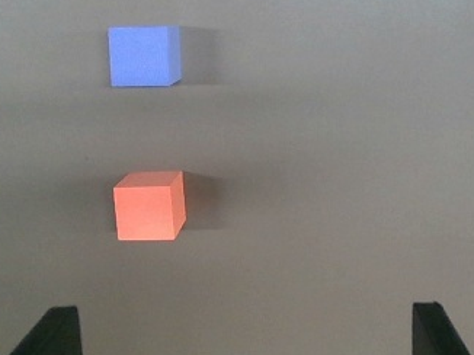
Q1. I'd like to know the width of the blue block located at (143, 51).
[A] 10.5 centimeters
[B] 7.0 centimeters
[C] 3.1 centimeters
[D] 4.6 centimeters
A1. [B] 7.0 centimeters

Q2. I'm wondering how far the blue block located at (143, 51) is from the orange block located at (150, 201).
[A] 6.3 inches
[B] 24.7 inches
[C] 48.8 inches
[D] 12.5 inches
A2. [A] 6.3 inches

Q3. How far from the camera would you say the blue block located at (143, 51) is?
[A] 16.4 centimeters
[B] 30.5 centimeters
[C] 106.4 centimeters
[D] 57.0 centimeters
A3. [D] 57.0 centimeters

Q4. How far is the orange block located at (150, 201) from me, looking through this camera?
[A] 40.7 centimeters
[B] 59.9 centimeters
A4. [B] 59.9 centimeters

